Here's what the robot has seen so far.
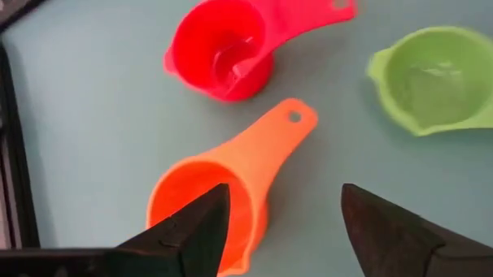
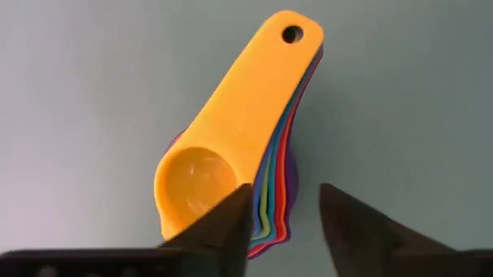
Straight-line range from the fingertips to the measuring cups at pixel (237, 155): 27 mm.
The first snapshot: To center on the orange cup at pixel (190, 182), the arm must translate left.
